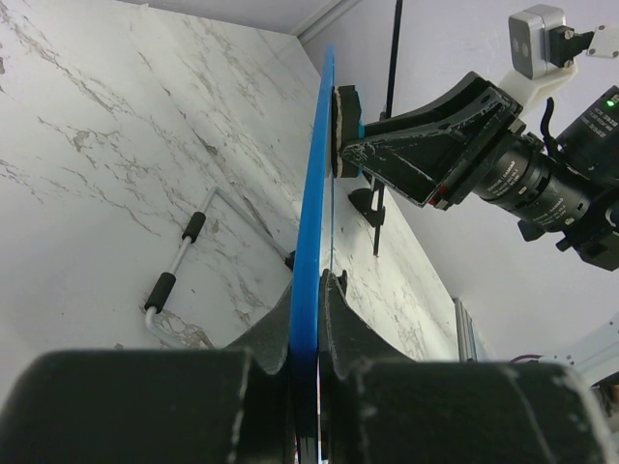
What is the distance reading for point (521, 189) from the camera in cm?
30.7

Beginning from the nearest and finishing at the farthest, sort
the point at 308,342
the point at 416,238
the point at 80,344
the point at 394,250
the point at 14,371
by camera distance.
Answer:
the point at 308,342
the point at 14,371
the point at 80,344
the point at 394,250
the point at 416,238

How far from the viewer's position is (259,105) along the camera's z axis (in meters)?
0.485

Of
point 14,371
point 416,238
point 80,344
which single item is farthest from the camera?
point 416,238

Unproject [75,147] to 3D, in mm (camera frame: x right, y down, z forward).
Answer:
(-150, -54, 235)

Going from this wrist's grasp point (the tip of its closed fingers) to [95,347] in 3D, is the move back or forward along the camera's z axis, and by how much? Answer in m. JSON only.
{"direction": "forward", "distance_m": 0.044}

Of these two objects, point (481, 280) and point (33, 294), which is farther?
point (481, 280)

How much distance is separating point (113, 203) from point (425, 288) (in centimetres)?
64.1

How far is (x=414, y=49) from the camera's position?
2.482ft

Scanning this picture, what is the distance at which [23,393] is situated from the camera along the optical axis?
33mm

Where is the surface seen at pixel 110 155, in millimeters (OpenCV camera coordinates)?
(-138, -53, 254)

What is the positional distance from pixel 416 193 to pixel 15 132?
0.271m

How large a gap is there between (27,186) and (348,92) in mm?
220

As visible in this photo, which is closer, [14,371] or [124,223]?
[14,371]

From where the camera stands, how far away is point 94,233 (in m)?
0.220

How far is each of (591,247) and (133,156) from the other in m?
0.392

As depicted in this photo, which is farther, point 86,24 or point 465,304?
point 465,304

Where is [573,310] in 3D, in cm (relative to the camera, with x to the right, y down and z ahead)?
(62.3, 18.7, 90.4)

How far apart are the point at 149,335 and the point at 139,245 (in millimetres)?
59

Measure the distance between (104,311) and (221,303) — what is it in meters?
0.089

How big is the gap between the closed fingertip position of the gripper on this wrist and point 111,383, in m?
0.118

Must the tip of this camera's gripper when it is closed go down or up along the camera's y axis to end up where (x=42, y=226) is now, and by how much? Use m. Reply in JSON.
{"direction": "up", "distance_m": 0.022}

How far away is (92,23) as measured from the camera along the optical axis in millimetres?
294

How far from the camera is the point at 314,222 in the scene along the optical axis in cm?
10.5

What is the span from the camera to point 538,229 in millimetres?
346

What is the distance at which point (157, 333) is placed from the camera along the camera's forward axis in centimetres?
22.6

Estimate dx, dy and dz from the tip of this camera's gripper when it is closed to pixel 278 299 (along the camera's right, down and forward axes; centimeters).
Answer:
(-3.1, 4.1, 19.1)
